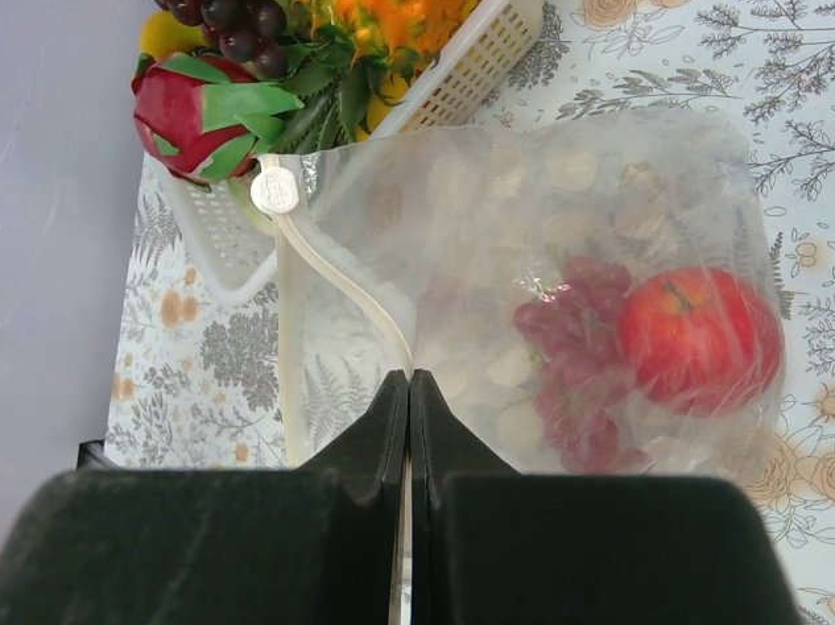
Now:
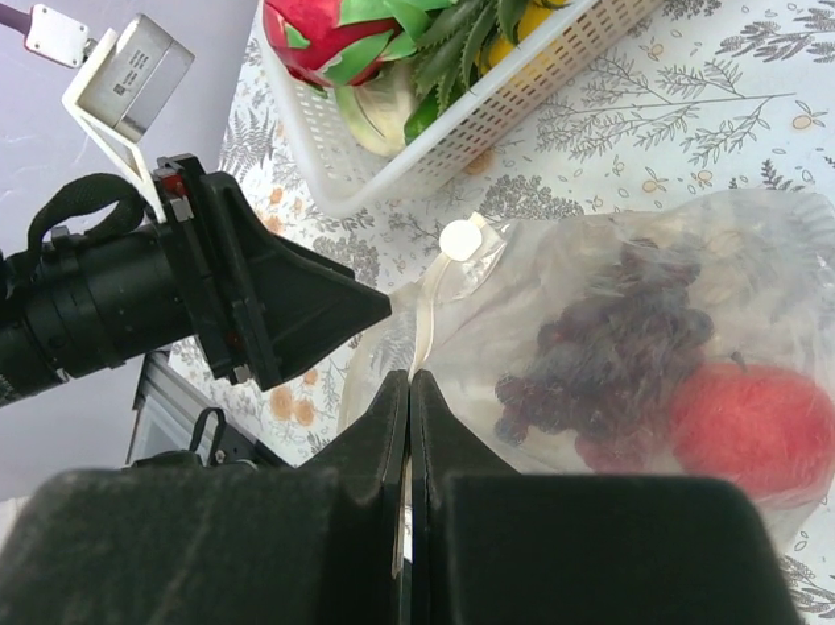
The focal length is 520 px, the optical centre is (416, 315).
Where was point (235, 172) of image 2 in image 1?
[149, 254]
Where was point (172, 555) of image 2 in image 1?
on the gripper
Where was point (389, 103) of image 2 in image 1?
hidden
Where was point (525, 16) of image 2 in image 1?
[369, 113]
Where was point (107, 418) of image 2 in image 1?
hidden
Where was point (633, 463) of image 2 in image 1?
hidden
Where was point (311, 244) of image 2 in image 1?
[228, 321]
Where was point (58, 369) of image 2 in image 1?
moved
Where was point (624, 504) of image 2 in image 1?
on the gripper
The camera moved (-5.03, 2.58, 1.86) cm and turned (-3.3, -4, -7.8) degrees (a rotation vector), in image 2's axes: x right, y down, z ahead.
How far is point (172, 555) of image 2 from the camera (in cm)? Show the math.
Same point in image 1: it moves with the camera, so can't triangulate
Depth ~ 3.1 cm
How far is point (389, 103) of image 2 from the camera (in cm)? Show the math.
Same point in image 1: hidden, so can't triangulate
Depth ~ 39.9 cm
